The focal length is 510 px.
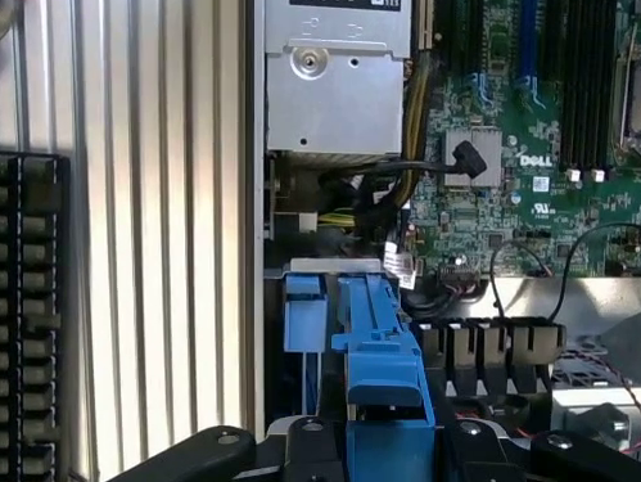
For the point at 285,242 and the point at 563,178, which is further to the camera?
the point at 563,178

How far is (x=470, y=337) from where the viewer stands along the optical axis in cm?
32.8

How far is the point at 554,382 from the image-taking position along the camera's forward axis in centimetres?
34.3

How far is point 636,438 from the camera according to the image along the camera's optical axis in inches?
13.23

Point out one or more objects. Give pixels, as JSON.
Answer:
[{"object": "cables", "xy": [374, 212]}]

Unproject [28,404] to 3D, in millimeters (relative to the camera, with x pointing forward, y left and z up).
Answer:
(368, 210, -118)

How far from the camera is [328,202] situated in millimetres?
359

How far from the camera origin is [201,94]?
0.394 m

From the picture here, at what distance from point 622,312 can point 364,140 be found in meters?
0.325

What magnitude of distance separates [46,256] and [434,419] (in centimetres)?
33.3

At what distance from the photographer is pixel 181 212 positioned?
0.402 m

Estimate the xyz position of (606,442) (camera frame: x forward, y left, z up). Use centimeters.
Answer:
(27.8, -16.4, -11.5)

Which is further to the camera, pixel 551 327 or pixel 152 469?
pixel 551 327

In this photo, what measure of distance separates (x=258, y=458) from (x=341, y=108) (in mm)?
170

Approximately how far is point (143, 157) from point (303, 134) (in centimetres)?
20.7

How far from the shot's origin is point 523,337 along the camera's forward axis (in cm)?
32.9

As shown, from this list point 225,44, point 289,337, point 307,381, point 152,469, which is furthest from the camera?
point 225,44

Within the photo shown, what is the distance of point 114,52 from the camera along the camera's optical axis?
386mm
